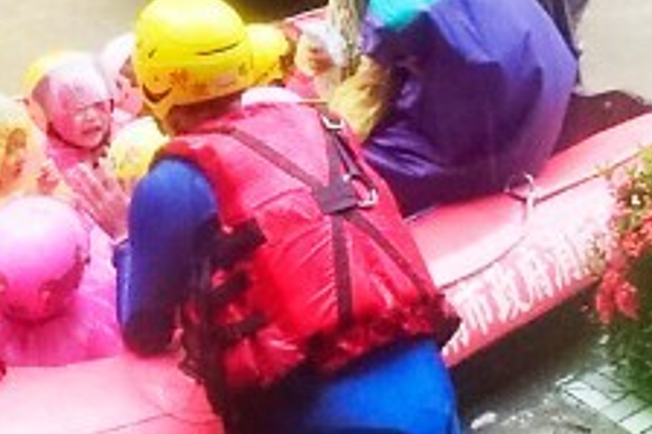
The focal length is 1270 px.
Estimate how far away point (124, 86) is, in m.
3.838
